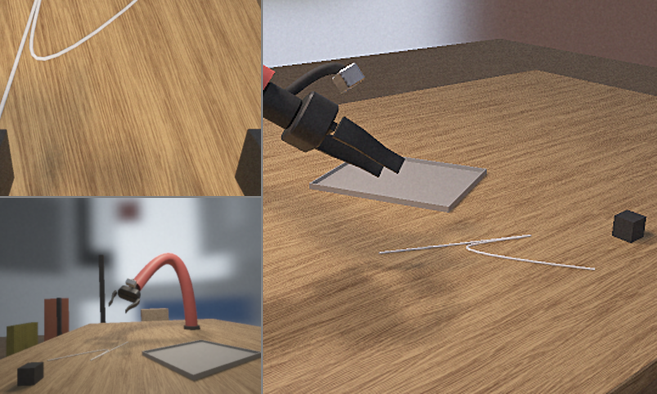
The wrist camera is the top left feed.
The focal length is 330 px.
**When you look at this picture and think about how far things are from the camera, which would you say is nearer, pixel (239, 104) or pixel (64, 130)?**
Pixel (64, 130) is in front.

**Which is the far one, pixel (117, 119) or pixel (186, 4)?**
That's pixel (186, 4).

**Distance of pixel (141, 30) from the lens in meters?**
Pixel (141, 30) sits about 0.333 m away.

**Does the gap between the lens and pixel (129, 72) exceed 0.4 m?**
no

